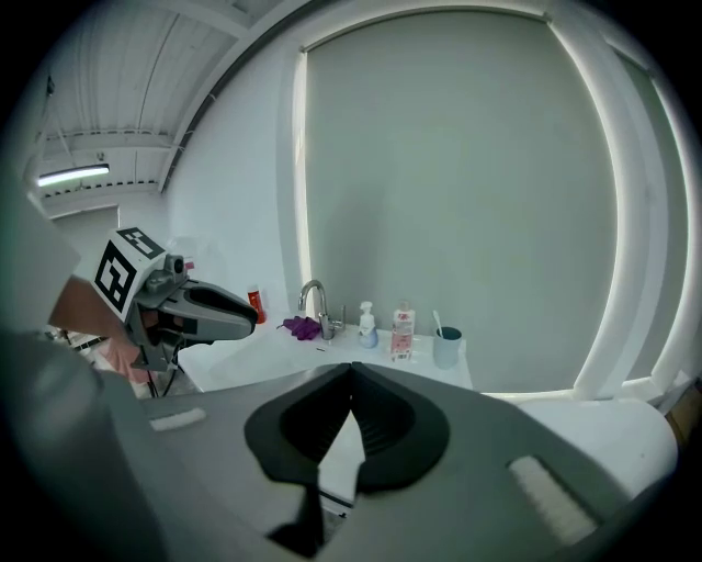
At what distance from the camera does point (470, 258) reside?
55.7 centimetres

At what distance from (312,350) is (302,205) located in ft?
2.257

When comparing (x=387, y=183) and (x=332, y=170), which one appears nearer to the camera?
(x=387, y=183)

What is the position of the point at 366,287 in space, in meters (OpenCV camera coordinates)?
(0.069, 0.031, 0.764)

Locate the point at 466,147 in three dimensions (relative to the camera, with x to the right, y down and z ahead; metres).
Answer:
(0.436, -0.504, 0.453)

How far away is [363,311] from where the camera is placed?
562 mm

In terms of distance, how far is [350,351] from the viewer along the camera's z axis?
592 mm

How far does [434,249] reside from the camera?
60.6cm

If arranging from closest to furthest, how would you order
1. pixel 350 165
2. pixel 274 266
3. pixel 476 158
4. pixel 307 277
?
pixel 476 158, pixel 350 165, pixel 274 266, pixel 307 277

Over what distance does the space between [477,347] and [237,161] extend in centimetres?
158.4

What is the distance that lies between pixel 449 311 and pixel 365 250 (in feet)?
1.459

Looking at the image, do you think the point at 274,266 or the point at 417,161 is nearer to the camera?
the point at 417,161

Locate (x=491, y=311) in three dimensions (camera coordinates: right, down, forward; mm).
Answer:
(577, 128, 559)

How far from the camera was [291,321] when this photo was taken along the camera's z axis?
2.397 feet

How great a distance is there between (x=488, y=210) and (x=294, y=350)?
0.920 m

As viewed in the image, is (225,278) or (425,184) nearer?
(425,184)

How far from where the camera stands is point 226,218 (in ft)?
2.877

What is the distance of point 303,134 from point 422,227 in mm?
784

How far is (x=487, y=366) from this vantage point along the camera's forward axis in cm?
60.4

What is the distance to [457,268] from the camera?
585mm

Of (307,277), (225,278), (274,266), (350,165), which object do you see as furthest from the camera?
(225,278)

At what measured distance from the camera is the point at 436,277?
0.628m

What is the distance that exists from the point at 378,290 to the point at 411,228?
302mm
